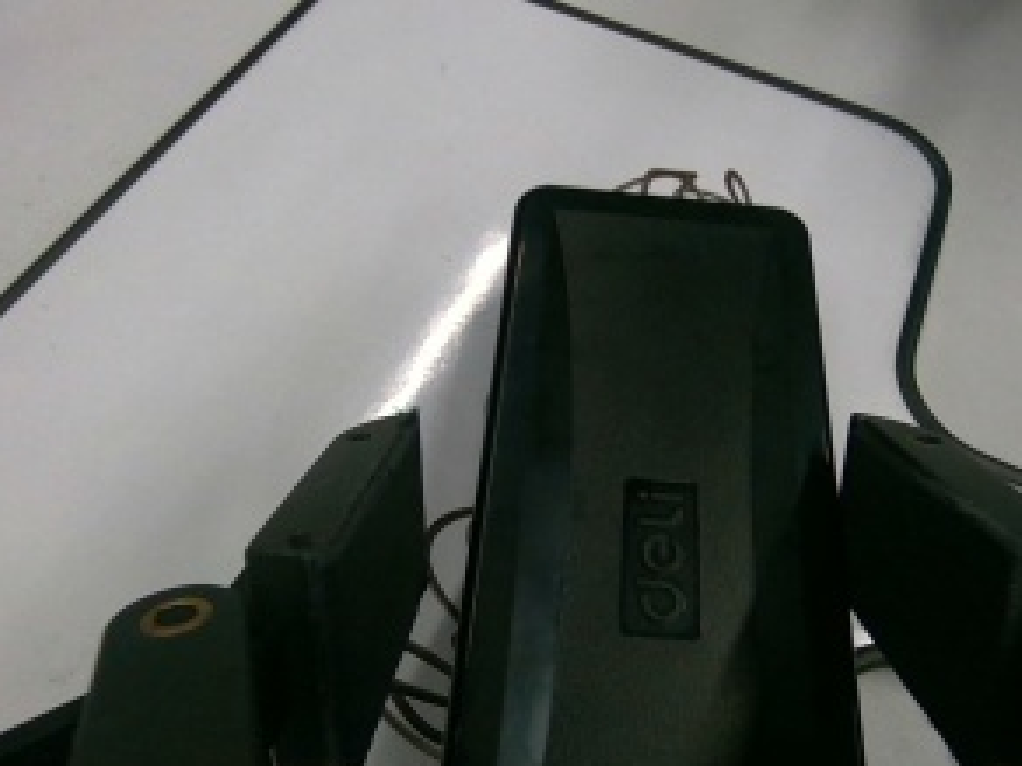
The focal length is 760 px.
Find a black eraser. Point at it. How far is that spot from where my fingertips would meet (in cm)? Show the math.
Where the fingertips would meet: pixel (632, 470), depth ≈ 11.4 cm
Black eraser: pixel (645, 526), depth ≈ 9.0 cm
Forward = object depth - fingertip depth = 9.0 - 11.4 = -2.4 cm
Right of the fingertips ≈ 0.0 cm
Down from the fingertips ≈ 0.5 cm
Distance = √(forward² + right² + down²) = √((-2.4)² + 0.0² + 0.5²) = 2.5 cm
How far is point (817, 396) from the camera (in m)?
0.101
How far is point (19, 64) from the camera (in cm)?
17.7
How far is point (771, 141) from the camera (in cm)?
17.6
